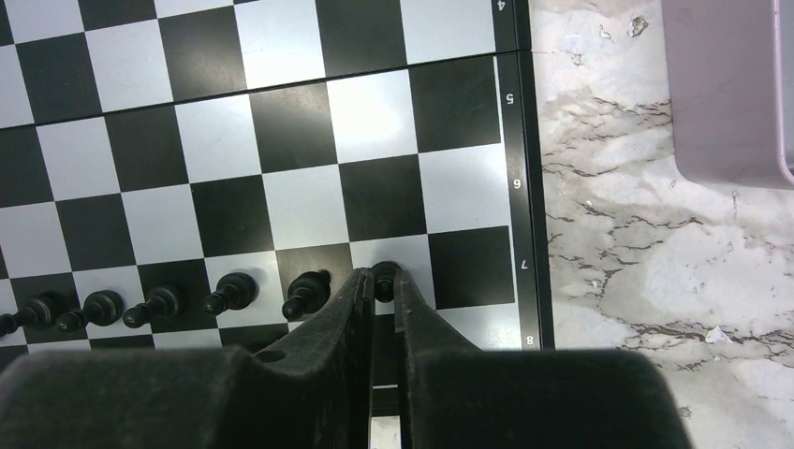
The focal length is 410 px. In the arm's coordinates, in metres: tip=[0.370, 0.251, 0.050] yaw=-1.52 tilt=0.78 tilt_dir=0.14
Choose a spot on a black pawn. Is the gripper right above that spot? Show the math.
Black pawn: pixel (384, 282)
Going straight down, the gripper lands at: (389, 270)
Error right in the picture ≈ -0.001 m
Error up in the picture ≈ -0.003 m
Picture right, in the arm's axes = (cos(yaw), sin(yaw)) = (cos(-1.52), sin(-1.52)) = (0.051, -0.999)
Picture up, in the arm's axes = (-sin(yaw), cos(yaw)) = (0.999, 0.051)
Move = error right * picture right + error up * picture up = -0.001 * (0.051, -0.999) + (-0.003) * (0.999, 0.051) = (-0.003, 0.001) m
Goal = tip + move = (0.370, 0.251) + (-0.003, 0.001) = (0.367, 0.252) m
Length of the move = sqrt((-0.003)^2 + 0.001^2) = 0.003 m
Lined up (within 0.02 m)? 0.003 < 0.02, so yes
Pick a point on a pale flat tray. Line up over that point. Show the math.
Pale flat tray: pixel (726, 94)
Going straight down, the gripper lands at: (389, 270)
Error right in the picture ≈ 0.113 m
Error up in the picture ≈ 0.062 m
Picture right, in the arm's axes = (cos(yaw), sin(yaw)) = (cos(-1.52), sin(-1.52)) = (0.051, -0.999)
Picture up, in the arm's axes = (-sin(yaw), cos(yaw)) = (0.999, 0.051)
Move = error right * picture right + error up * picture up = 0.113 * (0.051, -0.999) + 0.062 * (0.999, 0.051) = (0.068, -0.110) m
Goal = tip + move = (0.370, 0.251) + (0.068, -0.110) = (0.438, 0.141) m
Length of the move = sqrt(0.068^2 + (-0.110)^2) = 0.129 m
Already lined up (within 0.02 m)? 0.129 >= 0.02, so no
